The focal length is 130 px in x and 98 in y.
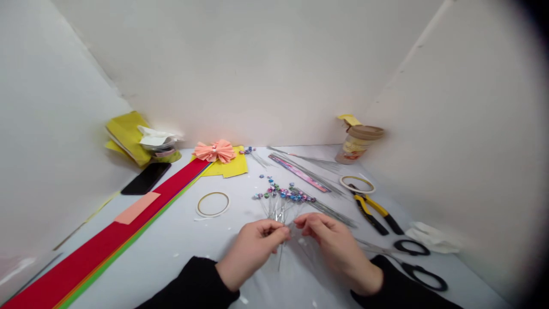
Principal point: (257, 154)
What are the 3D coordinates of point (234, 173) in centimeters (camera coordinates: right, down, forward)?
(-7.8, 8.4, 45.9)

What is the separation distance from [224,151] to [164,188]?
23.4 cm

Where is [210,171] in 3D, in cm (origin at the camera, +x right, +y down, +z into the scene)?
(-16.0, 7.9, 46.5)

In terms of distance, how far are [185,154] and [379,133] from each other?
2.221ft

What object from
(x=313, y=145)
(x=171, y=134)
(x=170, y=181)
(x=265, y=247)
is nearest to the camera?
(x=265, y=247)

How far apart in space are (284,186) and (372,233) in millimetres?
226

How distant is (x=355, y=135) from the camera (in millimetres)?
417

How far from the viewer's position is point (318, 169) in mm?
474

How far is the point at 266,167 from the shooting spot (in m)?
0.482

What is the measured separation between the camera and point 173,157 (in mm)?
516

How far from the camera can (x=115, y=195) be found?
0.387 metres

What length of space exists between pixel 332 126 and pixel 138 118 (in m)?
0.756

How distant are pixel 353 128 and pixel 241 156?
1.300 ft

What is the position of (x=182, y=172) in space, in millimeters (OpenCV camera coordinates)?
(-250, 78, 451)

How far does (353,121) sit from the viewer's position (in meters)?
0.456

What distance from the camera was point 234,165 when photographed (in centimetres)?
49.4

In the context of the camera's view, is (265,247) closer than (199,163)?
Yes

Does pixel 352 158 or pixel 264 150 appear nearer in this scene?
pixel 352 158

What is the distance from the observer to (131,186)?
41.1 cm

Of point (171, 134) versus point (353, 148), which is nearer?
point (353, 148)

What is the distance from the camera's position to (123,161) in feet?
1.275

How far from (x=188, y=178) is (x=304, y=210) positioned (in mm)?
363

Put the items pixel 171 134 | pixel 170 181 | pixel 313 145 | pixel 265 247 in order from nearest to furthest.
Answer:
pixel 265 247 < pixel 170 181 < pixel 171 134 < pixel 313 145
